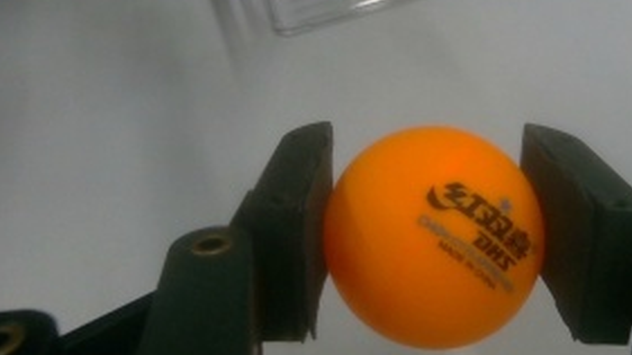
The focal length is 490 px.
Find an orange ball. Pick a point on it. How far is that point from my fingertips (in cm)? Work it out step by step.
Where the fingertips would meet: at (419, 165), depth: about 11.2 cm
Orange ball: at (432, 225), depth: about 6.4 cm
Forward = object depth - fingertip depth = 6.4 - 11.2 = -4.8 cm
Right of the fingertips: about -0.2 cm
Down from the fingertips: about 0.4 cm
Total distance = sqrt(forward^2 + right^2 + down^2) = sqrt((-4.8)^2 + (-0.2)^2 + 0.4^2) = 4.8 cm
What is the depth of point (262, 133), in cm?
20.9
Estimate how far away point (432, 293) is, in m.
0.065
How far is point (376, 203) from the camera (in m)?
0.068
